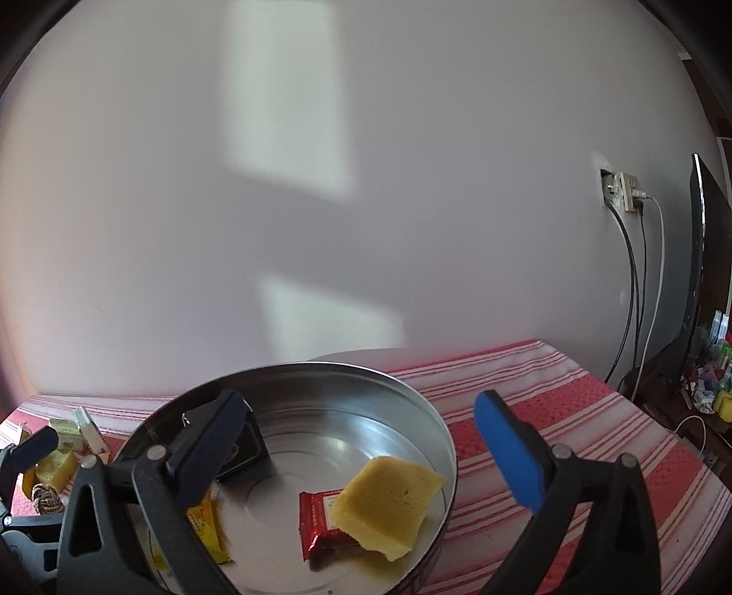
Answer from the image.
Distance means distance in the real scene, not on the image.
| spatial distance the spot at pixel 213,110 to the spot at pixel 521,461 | 43 centimetres |
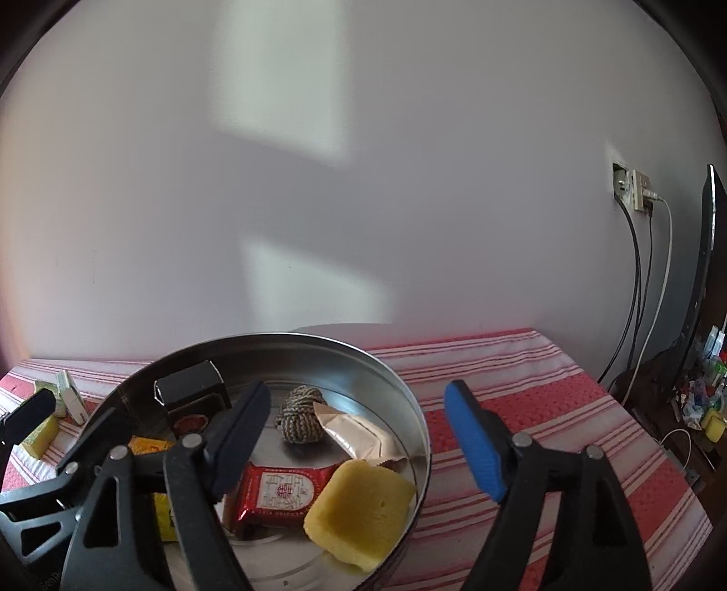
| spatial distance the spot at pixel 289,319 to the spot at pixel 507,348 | 29 centimetres |
